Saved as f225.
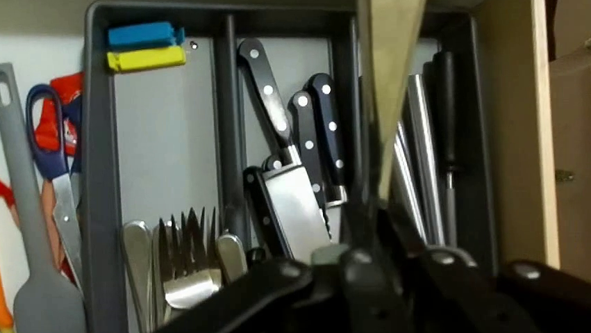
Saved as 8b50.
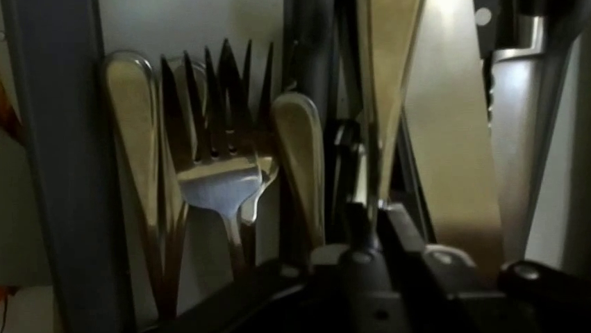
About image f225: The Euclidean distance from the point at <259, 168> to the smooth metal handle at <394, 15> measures 0.30 m.
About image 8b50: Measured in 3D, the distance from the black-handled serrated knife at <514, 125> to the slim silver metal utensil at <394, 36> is 0.12 m.
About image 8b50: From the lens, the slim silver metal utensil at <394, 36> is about 0.16 m away.
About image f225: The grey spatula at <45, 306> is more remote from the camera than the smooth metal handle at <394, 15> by 0.25 m.
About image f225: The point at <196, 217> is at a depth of 0.43 m.
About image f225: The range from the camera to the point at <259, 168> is 0.45 m.
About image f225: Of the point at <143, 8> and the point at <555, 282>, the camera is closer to the point at <555, 282>.
